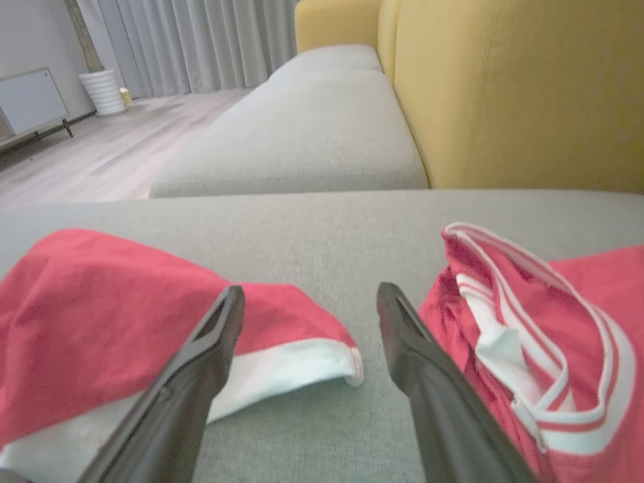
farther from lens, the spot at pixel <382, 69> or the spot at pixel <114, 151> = The spot at pixel <114, 151>
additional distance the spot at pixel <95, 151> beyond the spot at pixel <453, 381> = 2.05 m
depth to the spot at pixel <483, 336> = 0.19 m
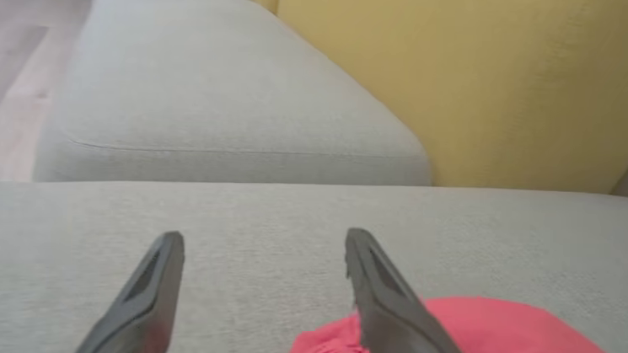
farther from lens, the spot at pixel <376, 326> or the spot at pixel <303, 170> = The spot at pixel <303, 170>
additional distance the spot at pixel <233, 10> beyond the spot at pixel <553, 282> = 0.81 m
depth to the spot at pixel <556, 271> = 0.35 m
